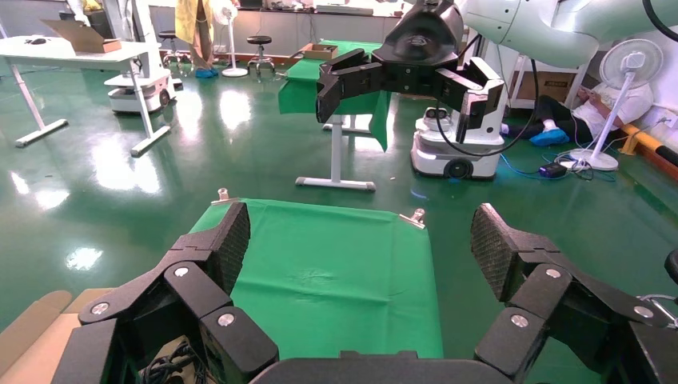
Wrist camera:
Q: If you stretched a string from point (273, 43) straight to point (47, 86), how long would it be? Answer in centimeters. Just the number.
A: 265.7
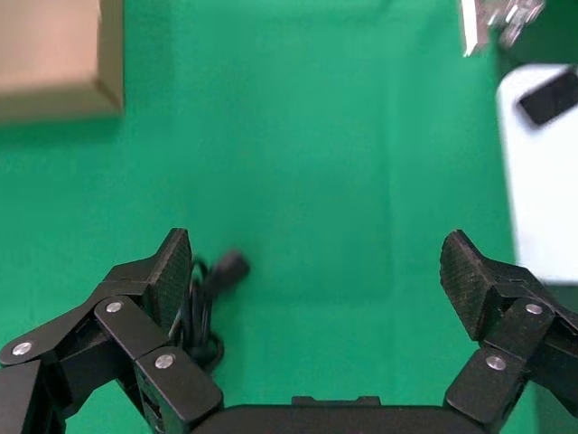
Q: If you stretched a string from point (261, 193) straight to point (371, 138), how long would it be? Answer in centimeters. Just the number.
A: 10.5
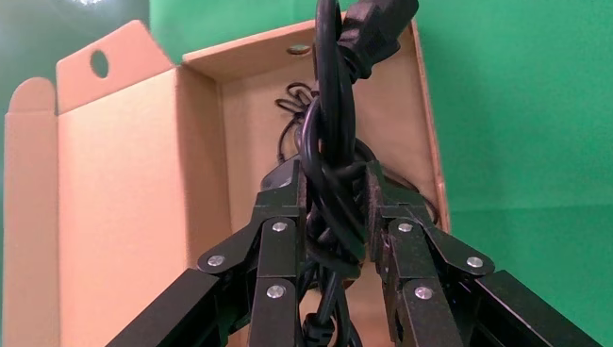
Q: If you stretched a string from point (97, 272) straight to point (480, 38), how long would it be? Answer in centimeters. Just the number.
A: 36.4
